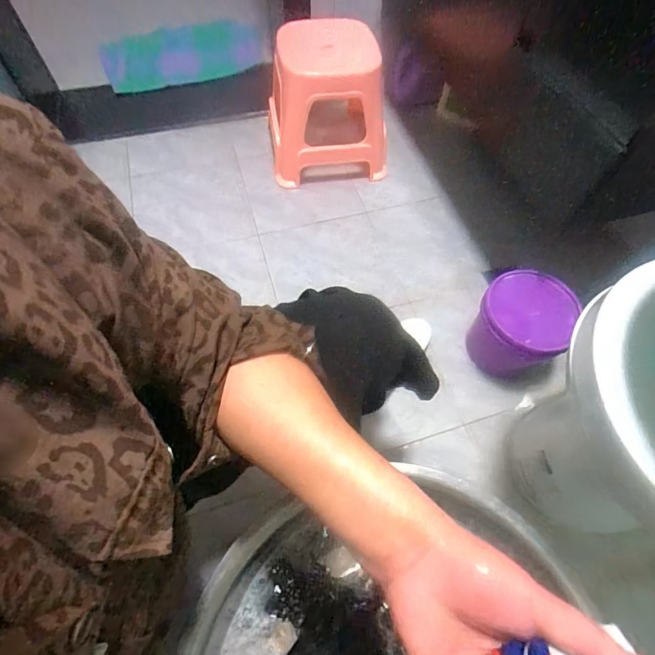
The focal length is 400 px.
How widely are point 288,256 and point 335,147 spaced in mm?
316

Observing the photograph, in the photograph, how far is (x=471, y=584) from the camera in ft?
0.816

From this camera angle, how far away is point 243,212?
1.044 metres

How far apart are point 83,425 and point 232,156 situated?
3.457 feet

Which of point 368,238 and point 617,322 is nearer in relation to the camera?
point 617,322

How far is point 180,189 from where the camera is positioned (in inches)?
42.82

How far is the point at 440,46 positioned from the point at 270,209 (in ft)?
2.028

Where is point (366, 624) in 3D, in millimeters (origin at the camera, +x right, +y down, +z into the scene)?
(57, 422, 599)

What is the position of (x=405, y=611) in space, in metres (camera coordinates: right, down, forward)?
(0.048, 0.173, 0.256)

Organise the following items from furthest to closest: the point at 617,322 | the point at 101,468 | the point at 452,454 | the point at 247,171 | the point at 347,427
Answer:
the point at 247,171 > the point at 452,454 > the point at 617,322 > the point at 347,427 > the point at 101,468

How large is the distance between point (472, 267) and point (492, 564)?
885mm

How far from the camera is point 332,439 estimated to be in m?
0.300

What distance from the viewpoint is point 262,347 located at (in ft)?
1.044

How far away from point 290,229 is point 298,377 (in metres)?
0.798

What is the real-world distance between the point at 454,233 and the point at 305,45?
24.30 inches

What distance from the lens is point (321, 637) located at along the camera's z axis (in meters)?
0.592

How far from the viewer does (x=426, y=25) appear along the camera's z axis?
94.7cm

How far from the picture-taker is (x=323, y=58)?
0.984m

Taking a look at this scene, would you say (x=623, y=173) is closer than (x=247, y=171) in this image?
Yes

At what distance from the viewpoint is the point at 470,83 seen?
101.6cm

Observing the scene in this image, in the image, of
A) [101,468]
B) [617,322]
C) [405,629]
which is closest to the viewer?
[101,468]

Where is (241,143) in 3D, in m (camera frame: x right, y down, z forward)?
(-0.242, -0.519, 1.100)

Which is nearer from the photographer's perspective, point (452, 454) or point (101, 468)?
point (101, 468)
